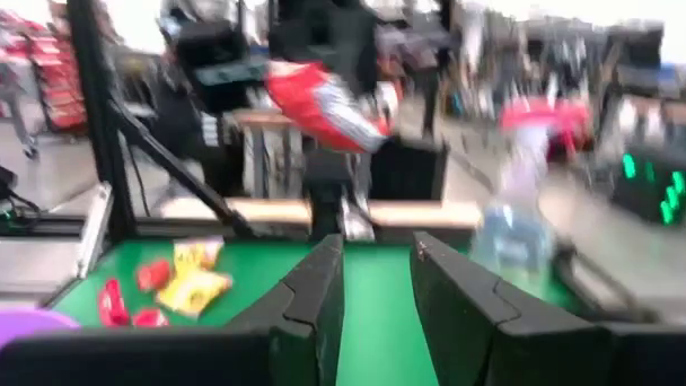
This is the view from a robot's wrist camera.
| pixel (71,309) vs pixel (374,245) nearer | pixel (71,309) |
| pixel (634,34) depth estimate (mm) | 3251 |
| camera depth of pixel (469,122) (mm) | 4861 |
